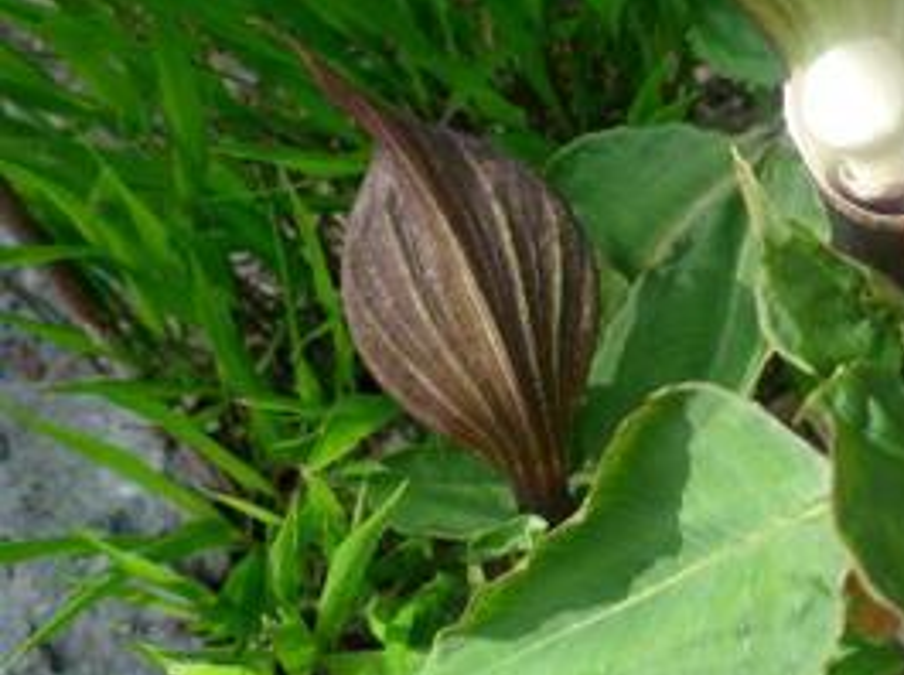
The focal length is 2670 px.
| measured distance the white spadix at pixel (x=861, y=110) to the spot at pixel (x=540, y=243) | 8.5 cm |
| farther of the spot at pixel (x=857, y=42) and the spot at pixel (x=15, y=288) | The spot at pixel (x=15, y=288) |
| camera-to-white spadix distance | 57.6 cm |
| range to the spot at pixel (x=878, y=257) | 61.9 cm |
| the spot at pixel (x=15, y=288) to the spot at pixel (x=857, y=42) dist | 32.2 cm |
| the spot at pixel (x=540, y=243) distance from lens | 61.3 cm |
